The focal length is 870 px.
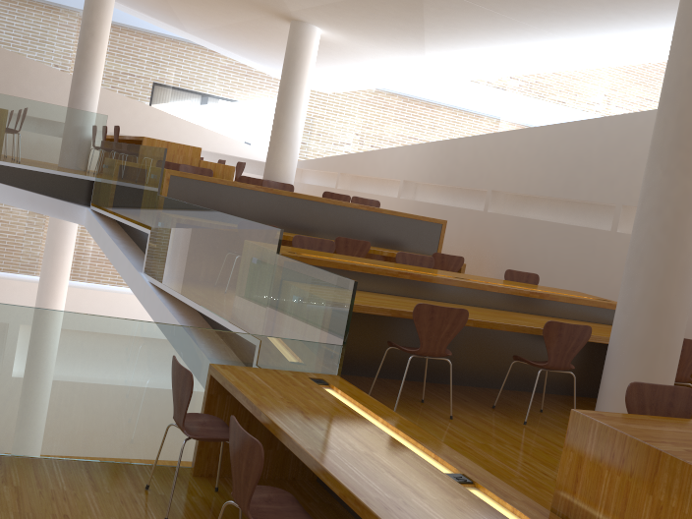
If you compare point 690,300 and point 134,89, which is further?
point 134,89

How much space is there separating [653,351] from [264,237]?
263 cm

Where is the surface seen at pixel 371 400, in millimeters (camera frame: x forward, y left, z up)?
(4452, -127, -719)

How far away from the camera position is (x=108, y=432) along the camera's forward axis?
4.55 metres

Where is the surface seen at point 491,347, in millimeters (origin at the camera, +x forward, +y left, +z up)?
(6646, -1106, -667)

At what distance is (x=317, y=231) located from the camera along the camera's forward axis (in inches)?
356

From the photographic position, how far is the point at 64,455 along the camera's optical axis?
177 inches

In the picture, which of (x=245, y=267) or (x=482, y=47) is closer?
(x=245, y=267)

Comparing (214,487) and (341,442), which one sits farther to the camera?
(214,487)

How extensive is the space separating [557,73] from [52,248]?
771cm

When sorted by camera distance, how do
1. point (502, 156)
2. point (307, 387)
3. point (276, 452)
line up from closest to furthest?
point (307, 387)
point (276, 452)
point (502, 156)

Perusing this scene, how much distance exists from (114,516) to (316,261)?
8.27 feet

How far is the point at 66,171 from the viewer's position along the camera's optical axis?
10.4m

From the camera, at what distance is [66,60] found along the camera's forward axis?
47.9 feet

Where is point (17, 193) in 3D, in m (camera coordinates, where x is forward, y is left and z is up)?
(10.19, 3.88, 0.78)

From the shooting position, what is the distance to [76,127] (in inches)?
407

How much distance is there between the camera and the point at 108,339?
14.7 feet

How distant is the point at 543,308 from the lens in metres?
6.86

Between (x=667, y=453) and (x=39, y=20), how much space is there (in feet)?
45.5

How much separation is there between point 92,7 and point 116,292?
5.04 m

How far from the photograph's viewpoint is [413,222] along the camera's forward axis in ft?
31.2

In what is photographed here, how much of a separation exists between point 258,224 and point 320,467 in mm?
3173

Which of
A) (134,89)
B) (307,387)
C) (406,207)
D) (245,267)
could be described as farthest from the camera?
(134,89)
